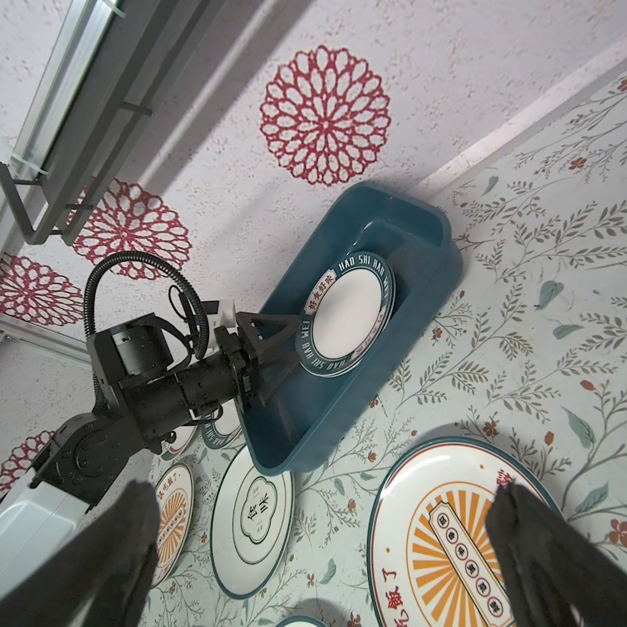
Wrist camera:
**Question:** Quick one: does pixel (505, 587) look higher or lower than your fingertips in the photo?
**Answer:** lower

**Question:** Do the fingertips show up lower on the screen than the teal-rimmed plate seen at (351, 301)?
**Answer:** yes

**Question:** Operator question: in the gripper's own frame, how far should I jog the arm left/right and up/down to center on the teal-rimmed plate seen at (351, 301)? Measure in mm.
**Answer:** right by 33, down by 138

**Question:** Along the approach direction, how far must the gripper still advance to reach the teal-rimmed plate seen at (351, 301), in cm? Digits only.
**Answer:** 39.6

